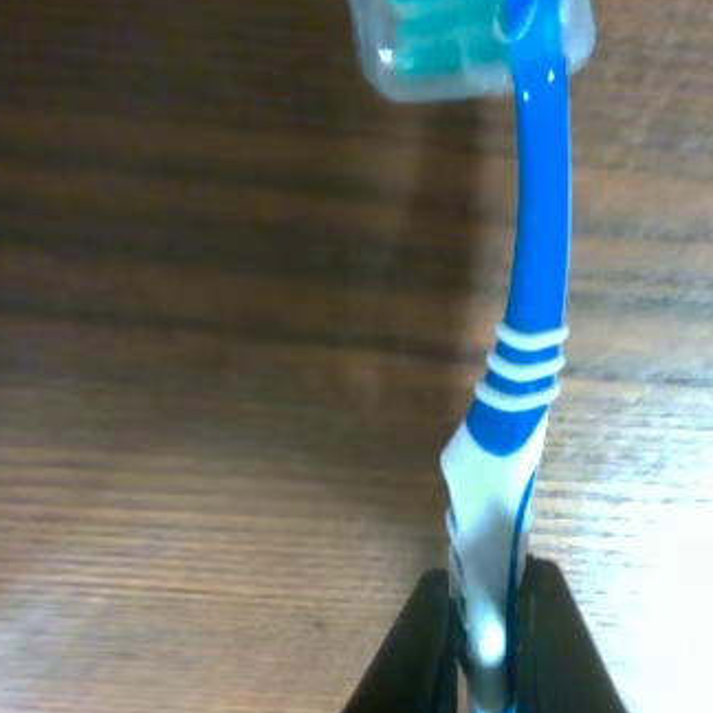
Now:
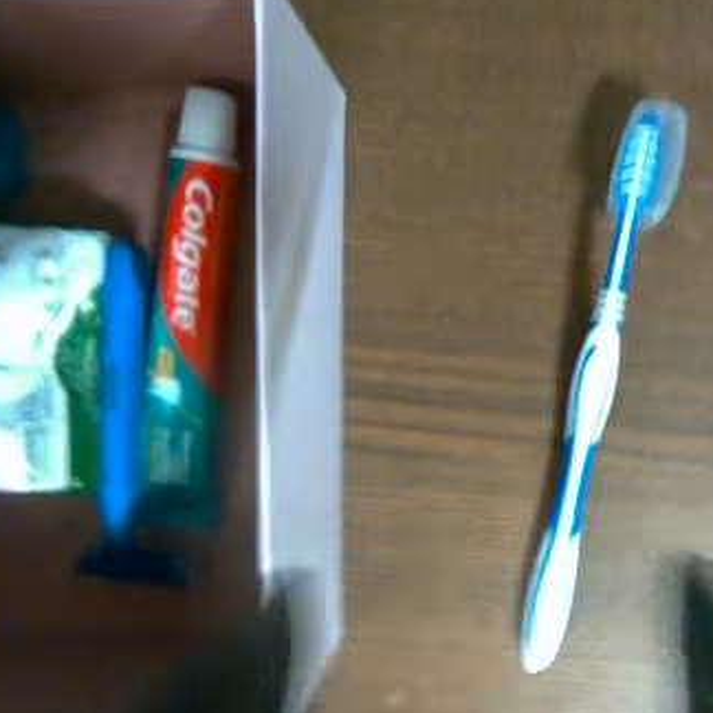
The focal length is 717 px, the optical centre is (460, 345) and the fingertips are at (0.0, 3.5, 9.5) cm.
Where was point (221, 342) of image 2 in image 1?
out of view
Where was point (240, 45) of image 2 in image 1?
out of view
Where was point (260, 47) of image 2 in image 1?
out of view
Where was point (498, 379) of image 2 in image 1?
[112, 168]
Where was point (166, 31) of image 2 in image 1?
out of view
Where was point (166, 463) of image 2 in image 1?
out of view
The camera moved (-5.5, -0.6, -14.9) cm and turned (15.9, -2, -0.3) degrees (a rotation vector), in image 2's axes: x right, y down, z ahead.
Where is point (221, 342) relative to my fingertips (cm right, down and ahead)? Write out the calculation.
Match in image 1: out of view, so can't triangulate
Depth ≈ 23.8 cm
Right of the camera = (x - centre x) × depth / focal length = (221 - 460) × 23.8 / 717 = -7.9 cm
Down from the camera = (y - centre y) × depth / focal length = (342 - 345) × 23.8 / 717 = -0.1 cm
Offset = (right, down, depth) - fingertips = (-7.9, -0.1, 23.8) - (0.0, 3.5, 9.5) = (-7.9, -3.6, 14.3) cm
Between the fingers? no
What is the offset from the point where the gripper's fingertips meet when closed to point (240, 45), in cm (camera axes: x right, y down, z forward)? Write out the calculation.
Match in image 1: out of view, so can't triangulate
Depth ≈ 19.6 cm
Right of the camera = (x - centre x) × depth / focal length = (240 - 460) × 19.6 / 717 = -6.0 cm
Down from the camera = (y - centre y) × depth / focal length = (45 - 345) × 19.6 / 717 = -8.2 cm
Offset = (right, down, depth) - fingertips = (-6.0, -8.2, 19.6) - (0.0, 3.5, 9.5) = (-6.0, -11.7, 10.1) cm
Between the fingers? no
